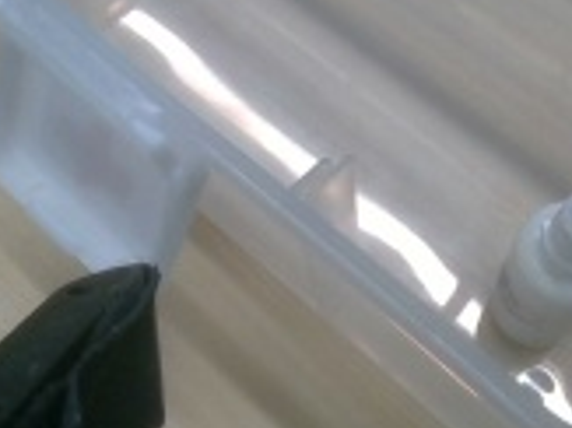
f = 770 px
* **estimated depth of the small white dropper bottle near [556, 268]:** 0.186 m.
* **camera depth of point [64, 57]:** 0.179 m.
* **point [64, 363] z-depth:** 0.076 m.
* **farther-by point [429, 61] vs point [405, 328]:** 0.037 m.
* **the small white dropper bottle near [556, 268] → point [64, 363] length:** 0.142 m.
* **camera range to point [510, 159]:** 0.262 m.
* **point [454, 247] camera range:** 0.253 m.
* **distance camera to point [570, 22]:** 0.280 m.
